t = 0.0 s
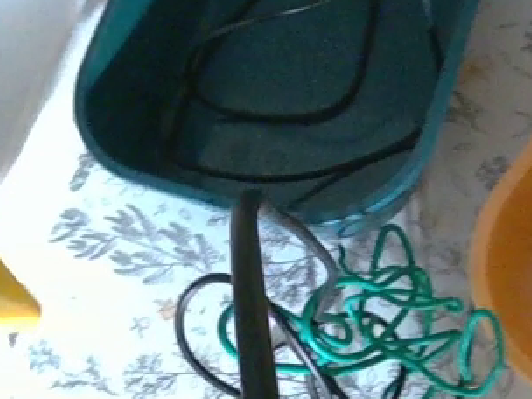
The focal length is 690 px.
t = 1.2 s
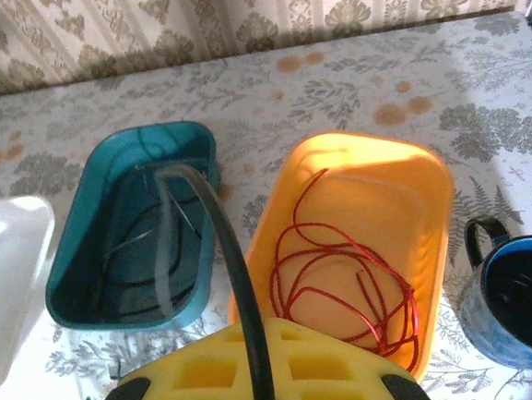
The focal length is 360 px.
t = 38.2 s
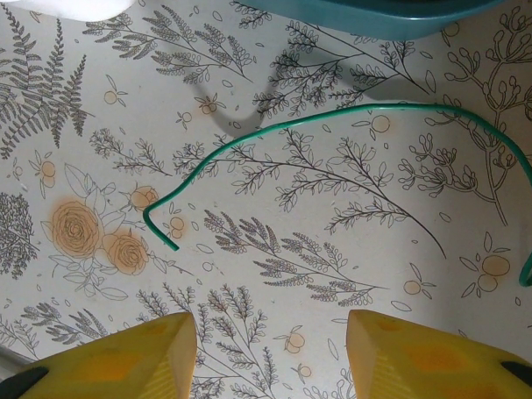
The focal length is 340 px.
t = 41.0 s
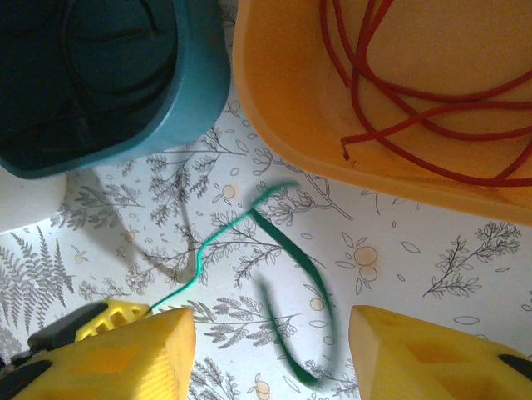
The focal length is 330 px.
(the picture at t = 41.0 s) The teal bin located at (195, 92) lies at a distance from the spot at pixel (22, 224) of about 20.4 cm.
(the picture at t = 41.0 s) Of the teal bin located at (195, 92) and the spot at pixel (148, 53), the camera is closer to the teal bin located at (195, 92).
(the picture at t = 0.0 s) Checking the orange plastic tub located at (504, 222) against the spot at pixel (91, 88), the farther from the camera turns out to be the spot at pixel (91, 88).
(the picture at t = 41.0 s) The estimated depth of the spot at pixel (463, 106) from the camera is 15.3 cm.
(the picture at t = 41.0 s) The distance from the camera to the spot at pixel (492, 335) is 16.1 cm.
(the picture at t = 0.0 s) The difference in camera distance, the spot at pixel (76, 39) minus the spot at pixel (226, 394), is 8.9 cm.
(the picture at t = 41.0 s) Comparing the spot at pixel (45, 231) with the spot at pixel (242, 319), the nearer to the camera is the spot at pixel (242, 319).
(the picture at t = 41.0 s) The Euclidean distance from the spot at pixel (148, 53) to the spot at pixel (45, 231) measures 18.6 cm.
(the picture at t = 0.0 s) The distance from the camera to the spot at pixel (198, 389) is 31.7 cm.
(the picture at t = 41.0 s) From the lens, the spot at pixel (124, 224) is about 25.1 cm away.
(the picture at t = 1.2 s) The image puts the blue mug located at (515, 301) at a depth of 32.3 cm.
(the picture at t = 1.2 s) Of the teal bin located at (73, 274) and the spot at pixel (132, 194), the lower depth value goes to the teal bin located at (73, 274).
